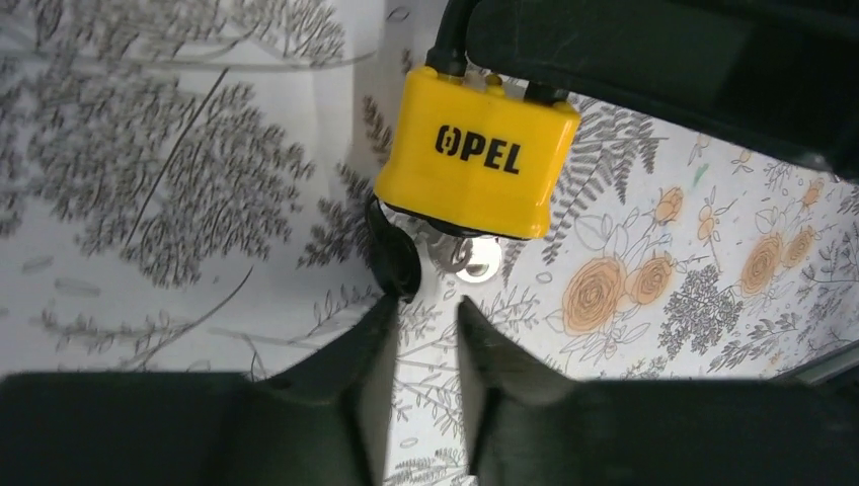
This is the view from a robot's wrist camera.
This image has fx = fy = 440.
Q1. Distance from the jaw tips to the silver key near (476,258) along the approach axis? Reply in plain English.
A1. For the fingertips to be even with the silver key near (476,258), the arm must advance 19 millimetres.

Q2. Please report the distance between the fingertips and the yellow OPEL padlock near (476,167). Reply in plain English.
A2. Measured from the fingertips, the yellow OPEL padlock near (476,167) is 58 millimetres away.

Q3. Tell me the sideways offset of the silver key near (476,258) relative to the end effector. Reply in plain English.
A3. Measured sideways from the fingers, the position of the silver key near (476,258) is 19 millimetres to the right.

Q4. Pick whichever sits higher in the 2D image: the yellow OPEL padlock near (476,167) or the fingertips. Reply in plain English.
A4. The yellow OPEL padlock near (476,167) is higher in the 2D image.

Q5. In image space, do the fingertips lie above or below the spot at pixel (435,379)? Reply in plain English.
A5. In the photo, the fingertips are above the spot at pixel (435,379).

